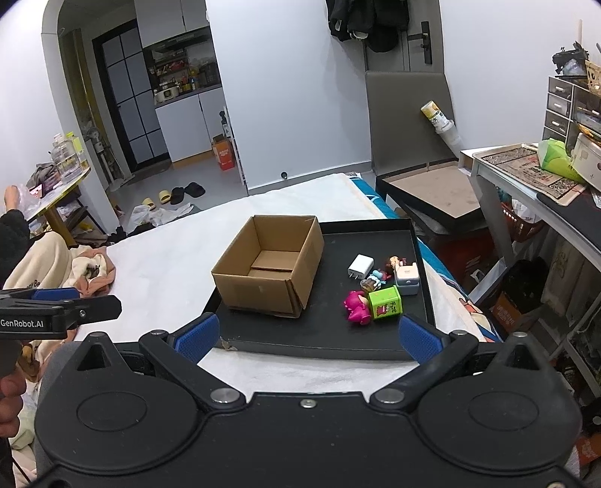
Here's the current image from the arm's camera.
Operator: am i right that pixel 113,252 is further from camera than pixel 113,310
Robot: Yes
Operator: Distance between pixel 113,310 and pixel 156,196 please
A rough figure will do. Use a full sentence.
Robot: Going straight from pixel 113,310 to pixel 156,196 covers 2470 mm.
Operator: the depth at pixel 156,196? A rough figure will do. Use a full sentence.
Robot: Measured from the camera, pixel 156,196 is 2252 mm away.
Operator: Which object has the greater depth, pixel 211,154 or pixel 291,258? Use a full sentence.
Robot: Of pixel 211,154 and pixel 291,258, the more remote from the camera is pixel 211,154.
Operator: Camera-to-pixel 185,30 range? A rough figure will do. Use a full sentence.
Robot: Pixel 185,30 is at a depth of 1970 mm.
Operator: Estimate how far from the lens pixel 438,442 is. A rough figure will do. Use a full sentence.
Robot: Seen from the camera, pixel 438,442 lies at a depth of 39 mm.
